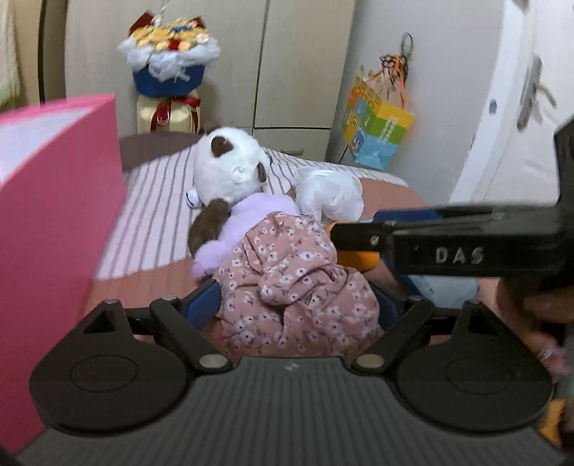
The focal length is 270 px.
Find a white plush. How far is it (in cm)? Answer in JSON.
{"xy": [228, 177], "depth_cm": 22.0}
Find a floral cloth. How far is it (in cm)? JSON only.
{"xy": [290, 301], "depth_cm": 12.1}
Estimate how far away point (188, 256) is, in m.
0.20
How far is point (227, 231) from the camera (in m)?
0.19
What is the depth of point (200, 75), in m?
0.61
